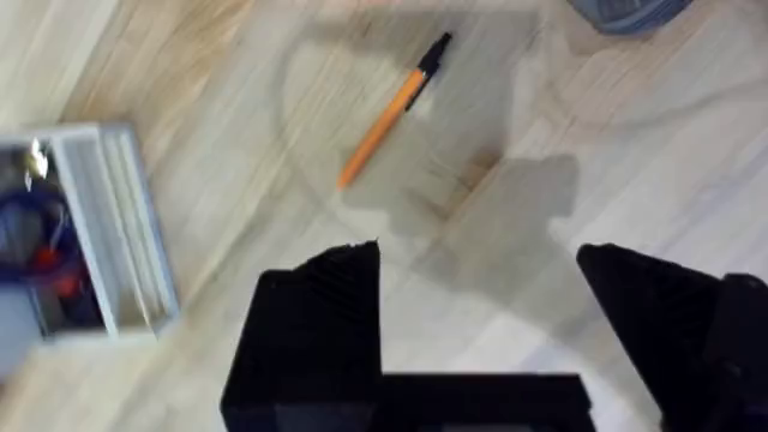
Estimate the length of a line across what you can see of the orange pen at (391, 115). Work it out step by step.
Real size ≈ 15.0 cm
Edges: (338, 188), (450, 35)
Size in pixels = √((450 - 338)² + (188 - 35)²) = 190 px
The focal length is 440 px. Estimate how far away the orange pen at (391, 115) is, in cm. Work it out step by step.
Distance from the camera = focal length × real size / size in pixels = 440 × 15.0 / 190 = 34.7 cm
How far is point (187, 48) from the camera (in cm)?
35.7
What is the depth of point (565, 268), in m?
0.374
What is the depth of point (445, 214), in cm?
37.2
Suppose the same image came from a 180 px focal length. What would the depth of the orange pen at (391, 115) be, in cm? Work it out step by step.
Distance from the camera = focal length × real size / size in pixels = 180 × 15.0 / 190 = 14.2 cm
